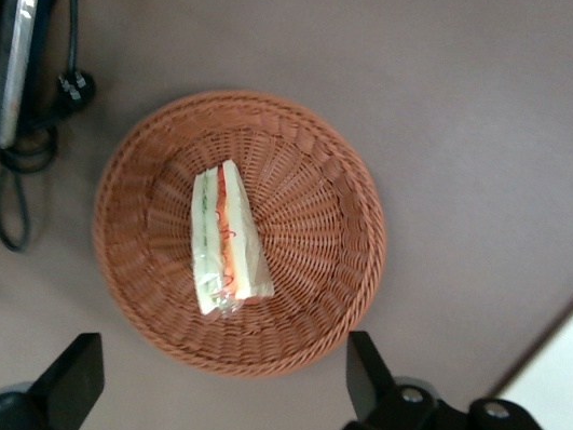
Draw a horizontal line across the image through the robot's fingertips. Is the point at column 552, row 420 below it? yes
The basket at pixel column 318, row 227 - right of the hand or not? yes
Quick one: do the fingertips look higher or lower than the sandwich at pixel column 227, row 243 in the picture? lower
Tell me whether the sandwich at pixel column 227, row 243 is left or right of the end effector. left
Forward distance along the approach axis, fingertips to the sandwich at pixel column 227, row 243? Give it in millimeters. 207 mm
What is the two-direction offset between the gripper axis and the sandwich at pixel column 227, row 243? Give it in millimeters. 32 mm to the left, 20 mm down
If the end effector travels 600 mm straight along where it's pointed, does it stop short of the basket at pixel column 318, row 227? no
